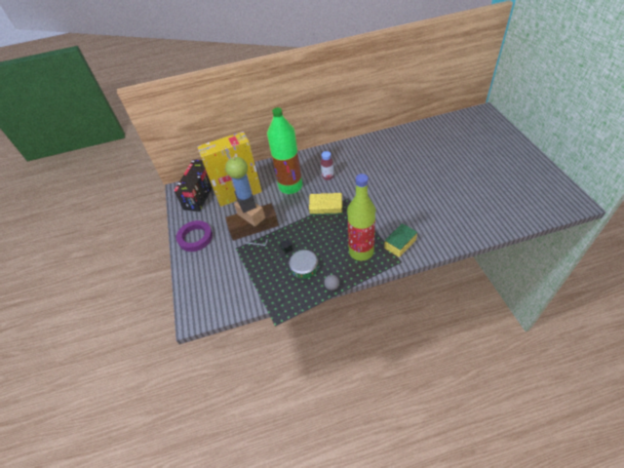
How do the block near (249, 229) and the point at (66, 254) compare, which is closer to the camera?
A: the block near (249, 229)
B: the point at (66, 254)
A
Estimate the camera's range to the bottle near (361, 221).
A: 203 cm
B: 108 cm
B
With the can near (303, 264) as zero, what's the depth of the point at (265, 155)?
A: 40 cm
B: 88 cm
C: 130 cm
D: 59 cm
A
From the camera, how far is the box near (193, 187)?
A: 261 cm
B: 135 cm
B
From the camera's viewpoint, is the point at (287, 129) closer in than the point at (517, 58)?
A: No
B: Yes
B
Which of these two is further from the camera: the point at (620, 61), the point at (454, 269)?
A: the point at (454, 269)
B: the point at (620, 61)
A
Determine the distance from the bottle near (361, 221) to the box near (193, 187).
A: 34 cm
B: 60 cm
B
